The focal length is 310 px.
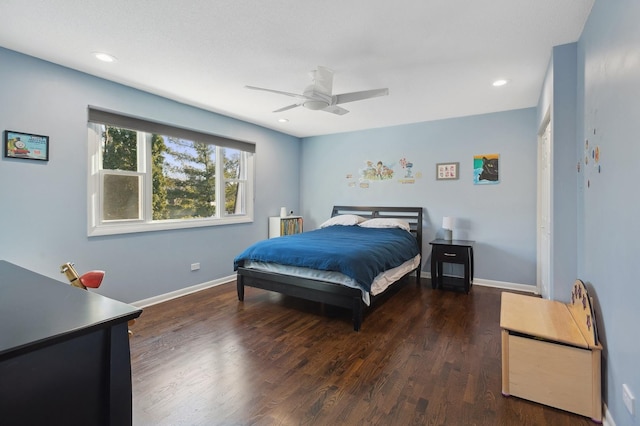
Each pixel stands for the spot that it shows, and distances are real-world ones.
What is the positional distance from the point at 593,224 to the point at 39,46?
4345mm

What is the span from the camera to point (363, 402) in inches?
74.8

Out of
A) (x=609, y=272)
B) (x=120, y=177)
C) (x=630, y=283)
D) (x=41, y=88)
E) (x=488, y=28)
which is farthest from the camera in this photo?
(x=120, y=177)

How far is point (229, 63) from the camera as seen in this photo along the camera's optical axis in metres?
2.81

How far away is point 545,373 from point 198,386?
2.20m

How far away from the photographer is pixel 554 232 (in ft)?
8.09

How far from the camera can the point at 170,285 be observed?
388cm

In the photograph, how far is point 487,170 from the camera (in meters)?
4.40

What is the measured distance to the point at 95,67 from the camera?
115 inches

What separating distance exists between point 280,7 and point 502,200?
3825 mm

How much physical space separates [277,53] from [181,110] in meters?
1.95

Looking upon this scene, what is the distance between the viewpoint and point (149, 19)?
214 cm

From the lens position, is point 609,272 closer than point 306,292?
Yes

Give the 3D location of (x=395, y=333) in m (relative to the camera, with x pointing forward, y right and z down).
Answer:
(2.89, 0.71, 1.14)

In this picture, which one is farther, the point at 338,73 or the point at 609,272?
the point at 338,73

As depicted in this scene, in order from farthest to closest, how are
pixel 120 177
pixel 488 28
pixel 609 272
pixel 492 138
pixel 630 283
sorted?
pixel 492 138 > pixel 120 177 > pixel 488 28 > pixel 609 272 > pixel 630 283

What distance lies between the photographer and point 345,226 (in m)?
5.05

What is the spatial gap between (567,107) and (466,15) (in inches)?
44.4

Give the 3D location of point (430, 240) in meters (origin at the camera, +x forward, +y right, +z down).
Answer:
(4.83, 1.74, 0.43)

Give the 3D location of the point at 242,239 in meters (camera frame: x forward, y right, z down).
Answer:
(4.91, -1.24, 0.42)

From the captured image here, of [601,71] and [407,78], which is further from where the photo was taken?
[407,78]

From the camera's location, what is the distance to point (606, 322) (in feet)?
5.57

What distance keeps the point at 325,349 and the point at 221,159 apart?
3.23m
